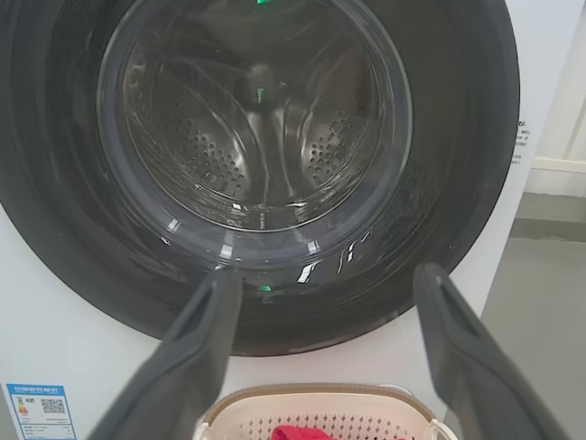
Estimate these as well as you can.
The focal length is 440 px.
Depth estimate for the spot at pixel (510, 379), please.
Around 6.7 cm
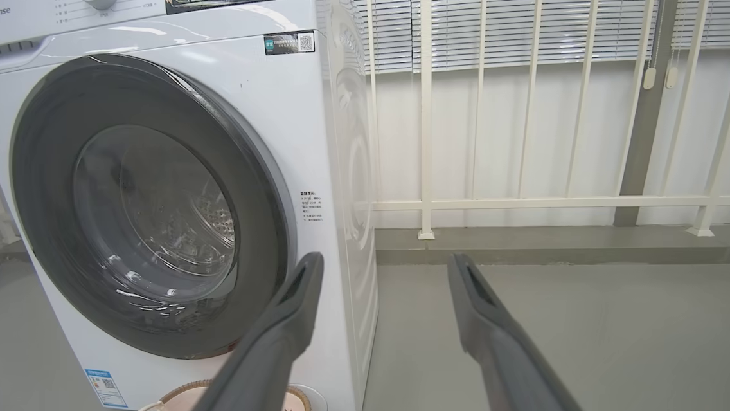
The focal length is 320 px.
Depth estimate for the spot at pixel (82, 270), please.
Around 56.5 cm
